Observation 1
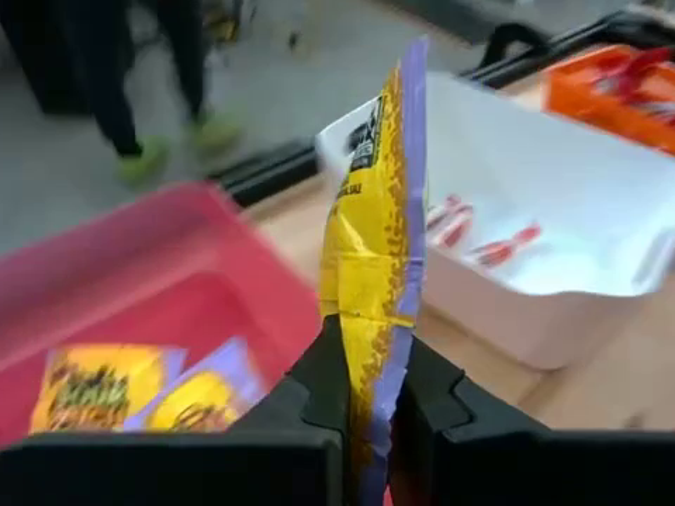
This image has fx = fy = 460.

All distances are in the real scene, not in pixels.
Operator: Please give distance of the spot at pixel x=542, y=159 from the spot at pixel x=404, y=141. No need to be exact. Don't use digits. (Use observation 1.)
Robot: Twenty-eight centimetres
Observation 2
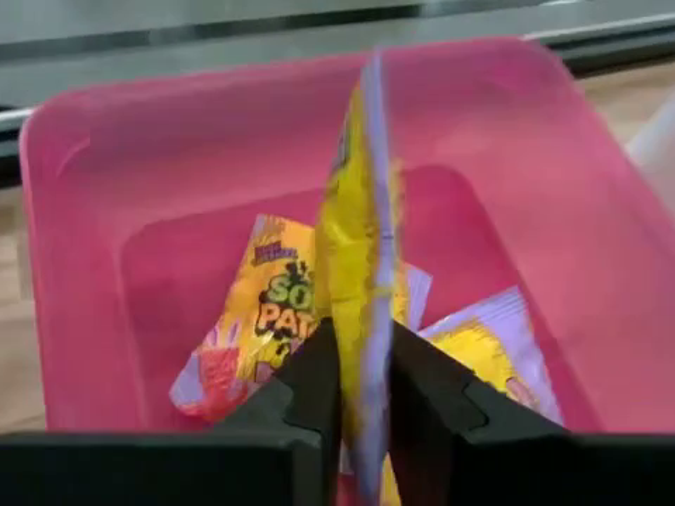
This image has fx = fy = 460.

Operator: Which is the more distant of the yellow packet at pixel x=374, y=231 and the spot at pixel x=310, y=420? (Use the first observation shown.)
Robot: The yellow packet at pixel x=374, y=231
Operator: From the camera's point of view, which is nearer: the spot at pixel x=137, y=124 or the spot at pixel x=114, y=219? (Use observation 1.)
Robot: The spot at pixel x=114, y=219
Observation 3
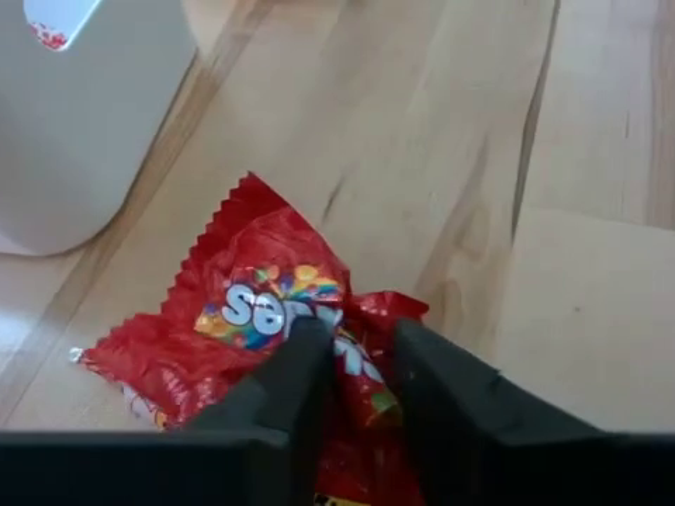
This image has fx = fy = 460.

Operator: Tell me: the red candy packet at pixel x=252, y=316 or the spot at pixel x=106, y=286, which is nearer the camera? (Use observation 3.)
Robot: The red candy packet at pixel x=252, y=316
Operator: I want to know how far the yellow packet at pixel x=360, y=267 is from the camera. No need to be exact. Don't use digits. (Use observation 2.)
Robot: Nine centimetres
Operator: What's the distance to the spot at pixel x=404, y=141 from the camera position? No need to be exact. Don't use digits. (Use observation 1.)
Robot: Eight centimetres
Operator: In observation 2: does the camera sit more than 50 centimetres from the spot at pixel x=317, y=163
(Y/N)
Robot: N
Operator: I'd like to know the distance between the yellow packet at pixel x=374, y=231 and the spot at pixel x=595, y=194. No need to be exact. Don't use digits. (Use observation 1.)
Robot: Twenty-nine centimetres
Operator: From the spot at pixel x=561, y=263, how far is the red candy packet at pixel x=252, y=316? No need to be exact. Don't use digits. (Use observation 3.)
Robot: Eight centimetres
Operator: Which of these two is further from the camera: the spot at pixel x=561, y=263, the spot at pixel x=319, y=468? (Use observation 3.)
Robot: The spot at pixel x=561, y=263
